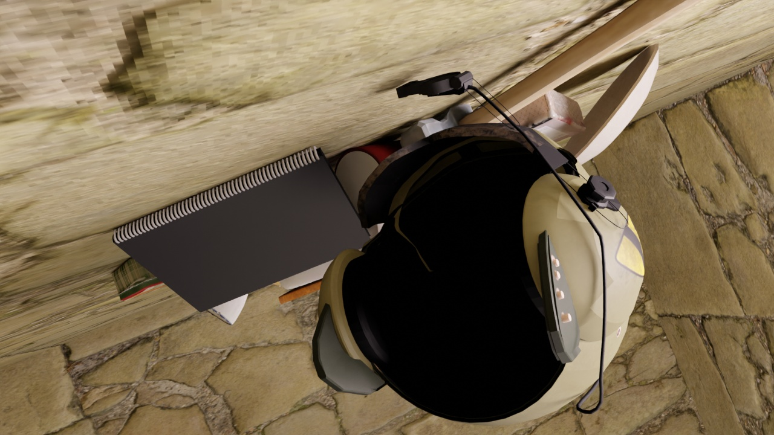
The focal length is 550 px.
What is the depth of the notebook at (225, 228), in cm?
55.1
